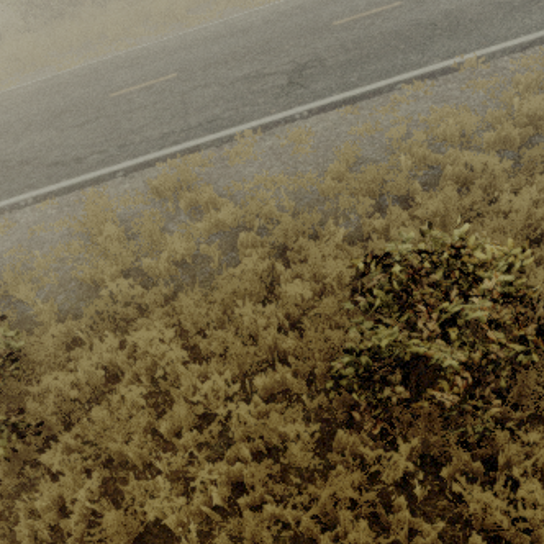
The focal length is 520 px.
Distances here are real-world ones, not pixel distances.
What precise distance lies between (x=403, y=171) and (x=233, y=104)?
4807mm

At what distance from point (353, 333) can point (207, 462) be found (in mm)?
2016

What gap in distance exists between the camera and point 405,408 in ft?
18.2

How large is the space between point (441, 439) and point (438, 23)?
10480mm

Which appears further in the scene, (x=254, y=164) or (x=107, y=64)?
(x=107, y=64)

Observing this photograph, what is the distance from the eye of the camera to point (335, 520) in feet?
16.5

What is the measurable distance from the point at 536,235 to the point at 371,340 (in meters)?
3.48

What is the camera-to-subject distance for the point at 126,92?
1304 cm

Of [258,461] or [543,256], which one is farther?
[543,256]

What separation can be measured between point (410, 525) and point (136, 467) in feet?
9.50

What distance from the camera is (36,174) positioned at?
10.7 metres

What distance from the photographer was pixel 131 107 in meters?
12.3

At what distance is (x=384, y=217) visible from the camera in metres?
8.41

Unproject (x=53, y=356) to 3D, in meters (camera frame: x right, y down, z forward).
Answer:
(-2.90, 1.12, 6.50)

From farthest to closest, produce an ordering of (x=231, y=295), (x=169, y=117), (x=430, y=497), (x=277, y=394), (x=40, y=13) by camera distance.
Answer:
(x=40, y=13) > (x=169, y=117) > (x=231, y=295) > (x=277, y=394) > (x=430, y=497)

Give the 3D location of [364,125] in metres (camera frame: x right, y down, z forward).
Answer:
(1.60, -2.68, 10.27)

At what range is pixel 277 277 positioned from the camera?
7.71 m

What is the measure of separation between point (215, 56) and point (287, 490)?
38.0 ft

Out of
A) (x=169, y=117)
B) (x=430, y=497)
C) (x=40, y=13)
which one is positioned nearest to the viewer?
(x=430, y=497)

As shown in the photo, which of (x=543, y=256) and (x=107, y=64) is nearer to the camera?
(x=543, y=256)

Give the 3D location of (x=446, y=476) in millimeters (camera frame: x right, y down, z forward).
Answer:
(1585, 1926, 5145)

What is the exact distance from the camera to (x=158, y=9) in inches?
698

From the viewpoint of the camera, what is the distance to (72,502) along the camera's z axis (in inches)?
215
